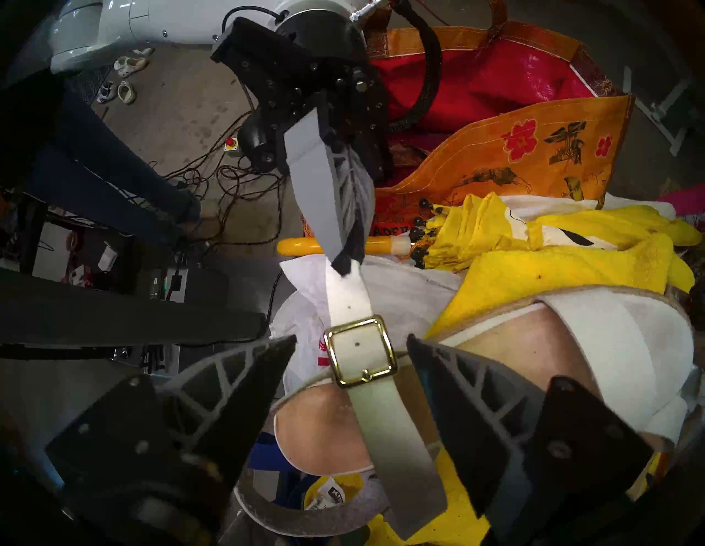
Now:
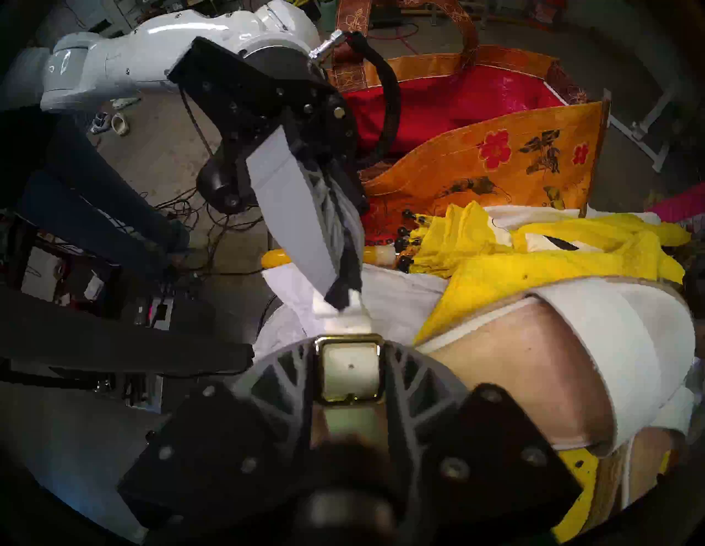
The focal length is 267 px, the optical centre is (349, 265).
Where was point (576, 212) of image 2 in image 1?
[594, 203]
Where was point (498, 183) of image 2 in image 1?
[519, 173]
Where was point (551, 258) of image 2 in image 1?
[566, 257]
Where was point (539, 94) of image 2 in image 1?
[564, 76]
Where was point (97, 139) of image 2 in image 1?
[104, 109]
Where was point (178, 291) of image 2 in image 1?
[191, 261]
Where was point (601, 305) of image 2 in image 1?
[608, 322]
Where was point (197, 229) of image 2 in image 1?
[207, 198]
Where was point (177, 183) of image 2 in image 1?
[185, 151]
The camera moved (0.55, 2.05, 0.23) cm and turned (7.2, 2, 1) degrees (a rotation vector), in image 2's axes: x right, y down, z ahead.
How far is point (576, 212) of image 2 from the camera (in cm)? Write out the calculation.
In image 1: (594, 203)
Lens distortion: too large to triangulate
Depth by eye ≈ 27.4 cm
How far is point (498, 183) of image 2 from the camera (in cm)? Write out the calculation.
In image 1: (519, 173)
Lens distortion: too large to triangulate
Depth by eye ≈ 25.4 cm
